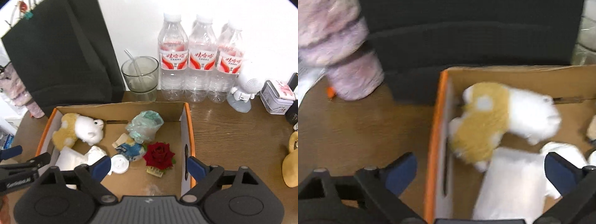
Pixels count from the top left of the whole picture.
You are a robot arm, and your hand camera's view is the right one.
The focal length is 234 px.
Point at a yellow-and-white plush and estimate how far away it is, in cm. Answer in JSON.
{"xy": [498, 120], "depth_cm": 26.2}
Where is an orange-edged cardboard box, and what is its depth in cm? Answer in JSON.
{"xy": [435, 126], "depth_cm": 23.3}
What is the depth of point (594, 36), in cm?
29.9
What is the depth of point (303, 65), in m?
0.359
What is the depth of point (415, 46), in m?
0.274
